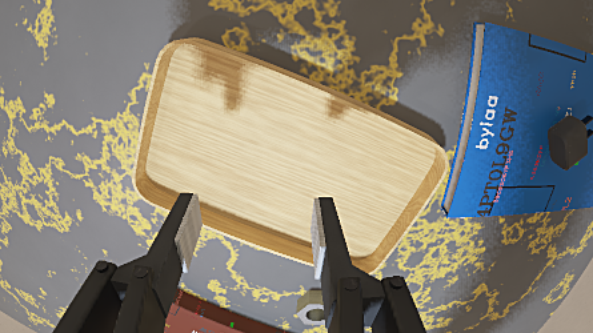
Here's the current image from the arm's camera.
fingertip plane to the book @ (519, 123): 53 mm
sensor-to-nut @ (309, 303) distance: 238 mm
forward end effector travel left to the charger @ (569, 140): 27 mm
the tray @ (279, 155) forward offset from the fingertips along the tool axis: 72 mm
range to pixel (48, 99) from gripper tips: 205 mm
